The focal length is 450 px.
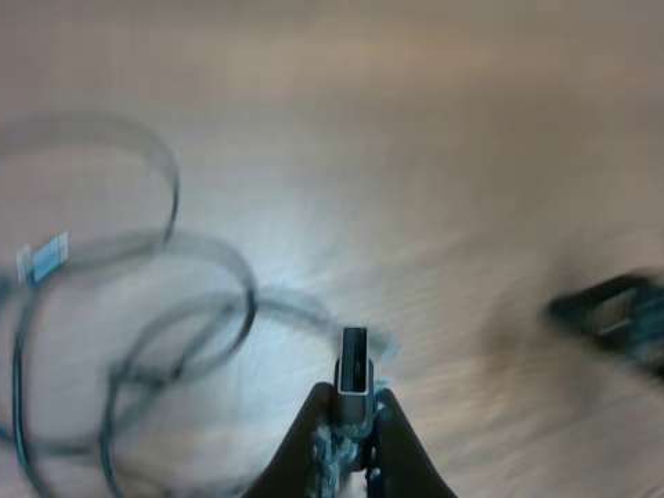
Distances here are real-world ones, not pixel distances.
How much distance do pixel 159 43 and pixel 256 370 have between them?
0.31 meters

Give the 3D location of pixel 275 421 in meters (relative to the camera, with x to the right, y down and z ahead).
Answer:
(-0.044, 0.138, 0.364)

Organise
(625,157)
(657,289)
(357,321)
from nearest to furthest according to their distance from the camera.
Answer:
(657,289), (357,321), (625,157)

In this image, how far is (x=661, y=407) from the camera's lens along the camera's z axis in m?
0.47

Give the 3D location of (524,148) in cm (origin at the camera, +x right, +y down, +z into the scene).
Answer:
(22.7, -11.8, 51.3)

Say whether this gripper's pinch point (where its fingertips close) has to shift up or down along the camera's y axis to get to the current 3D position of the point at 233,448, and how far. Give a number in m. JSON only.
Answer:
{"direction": "down", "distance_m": 0.120}

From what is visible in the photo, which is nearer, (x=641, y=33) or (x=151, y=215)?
(x=151, y=215)

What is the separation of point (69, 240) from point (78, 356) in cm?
8.9

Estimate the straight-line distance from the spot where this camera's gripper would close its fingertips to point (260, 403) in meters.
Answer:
0.29

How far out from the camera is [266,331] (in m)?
0.38

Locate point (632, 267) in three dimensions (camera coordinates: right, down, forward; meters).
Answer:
(0.360, 0.022, 0.512)

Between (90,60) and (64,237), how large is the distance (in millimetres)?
160

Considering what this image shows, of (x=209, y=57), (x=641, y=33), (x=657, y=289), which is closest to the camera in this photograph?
(x=657, y=289)

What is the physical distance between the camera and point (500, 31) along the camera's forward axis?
0.55 metres

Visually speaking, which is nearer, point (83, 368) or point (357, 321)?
point (83, 368)

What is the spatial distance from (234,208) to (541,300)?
32.8 centimetres

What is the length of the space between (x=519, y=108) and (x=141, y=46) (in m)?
0.41

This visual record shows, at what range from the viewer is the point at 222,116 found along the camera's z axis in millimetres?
419

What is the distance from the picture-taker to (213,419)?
0.35 metres

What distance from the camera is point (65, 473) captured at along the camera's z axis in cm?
31.9

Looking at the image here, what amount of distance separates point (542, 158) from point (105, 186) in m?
0.46

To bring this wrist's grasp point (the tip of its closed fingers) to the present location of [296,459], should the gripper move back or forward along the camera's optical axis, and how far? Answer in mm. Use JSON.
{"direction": "back", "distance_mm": 32}

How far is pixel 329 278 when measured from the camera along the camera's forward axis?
1.335 ft

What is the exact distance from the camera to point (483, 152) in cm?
49.3

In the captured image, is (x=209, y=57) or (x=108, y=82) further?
(x=209, y=57)

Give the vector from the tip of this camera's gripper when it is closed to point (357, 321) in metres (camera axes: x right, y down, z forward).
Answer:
(0.018, 0.031, 0.309)

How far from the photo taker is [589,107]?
562mm
